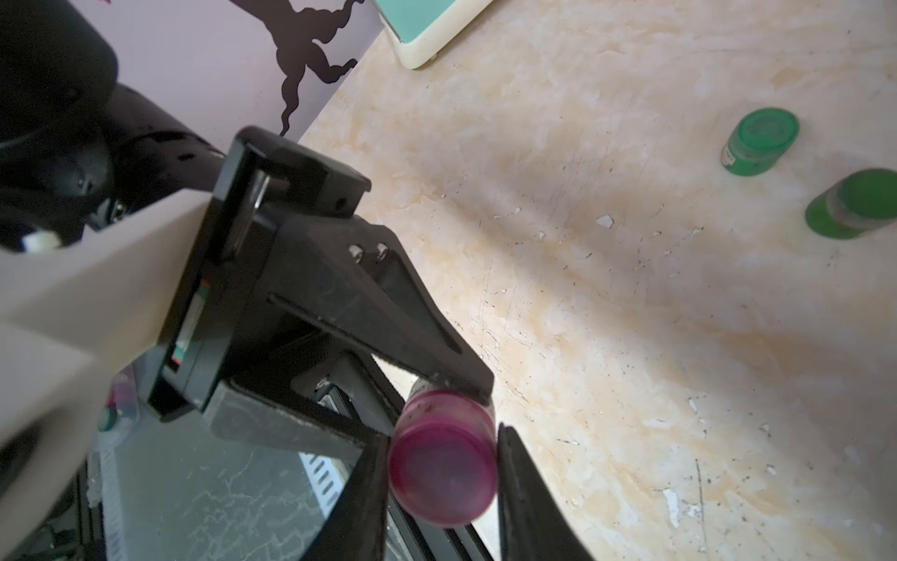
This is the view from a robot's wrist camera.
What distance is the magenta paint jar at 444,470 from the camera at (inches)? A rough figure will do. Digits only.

3

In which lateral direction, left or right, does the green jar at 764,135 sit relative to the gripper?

right

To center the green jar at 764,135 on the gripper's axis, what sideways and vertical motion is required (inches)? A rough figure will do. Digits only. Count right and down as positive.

[9, -3]

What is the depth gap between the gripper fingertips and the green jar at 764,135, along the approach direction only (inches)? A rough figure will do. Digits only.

7

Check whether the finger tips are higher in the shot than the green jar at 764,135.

no

